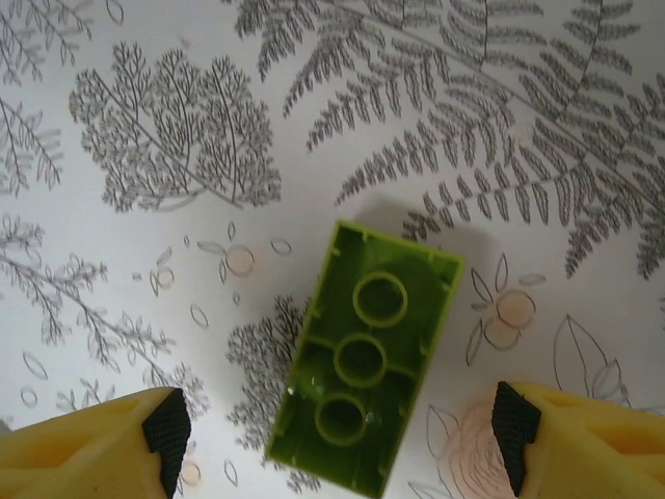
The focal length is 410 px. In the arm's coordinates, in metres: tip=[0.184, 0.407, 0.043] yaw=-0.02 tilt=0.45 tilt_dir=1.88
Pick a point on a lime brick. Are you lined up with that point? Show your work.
Lime brick: at (364, 369)
Where the gripper would land: (344, 392)
Error right in the picture ≈ 0.005 m
Error up in the picture ≈ 0.005 m
Picture right, in the arm's axes = (cos(yaw), sin(yaw)) = (cos(-0.02), sin(-0.02)) = (1.000, -0.020)
Picture up, in the arm's axes = (-sin(yaw), cos(yaw)) = (0.020, 1.000)
Move = error right × picture right + error up × picture up = 0.005 × (1.000, -0.020) + 0.005 × (0.020, 1.000) = (0.005, 0.005) m
New position = tip + move = (0.184, 0.407) + (0.005, 0.005) = (0.189, 0.412) m
Distance to move = √(0.005² + 0.005²) = 0.007 m
Lined up (within 0.02 m)? 0.007 < 0.02, so yes
